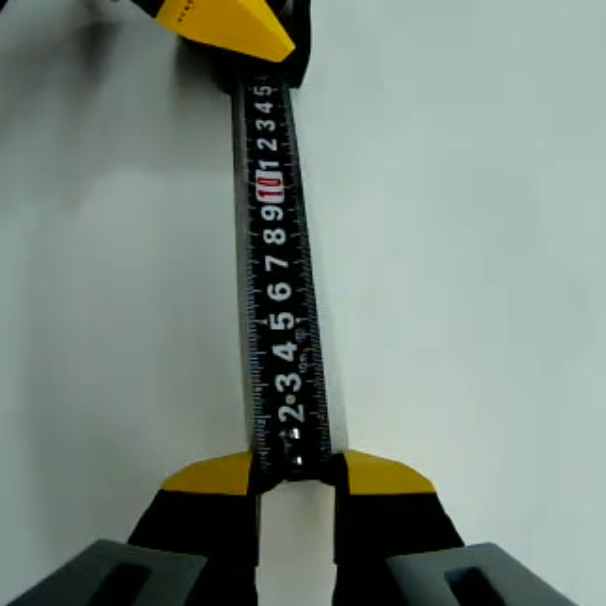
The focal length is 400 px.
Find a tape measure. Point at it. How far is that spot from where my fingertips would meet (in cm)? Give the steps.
Where the fingertips would meet: at (311, 436), depth: about 12.5 cm
Tape measure: at (283, 345), depth: about 11.7 cm
Forward = object depth - fingertip depth = 11.7 - 12.5 = -0.8 cm
Right of the fingertips: about -0.9 cm
Down from the fingertips: about -3.5 cm
Distance = sqrt(forward^2 + right^2 + down^2) = sqrt((-0.8)^2 + (-0.9)^2 + (-3.5)^2) = 3.7 cm
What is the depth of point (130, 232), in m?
0.159
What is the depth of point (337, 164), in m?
0.168
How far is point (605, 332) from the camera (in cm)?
14.4
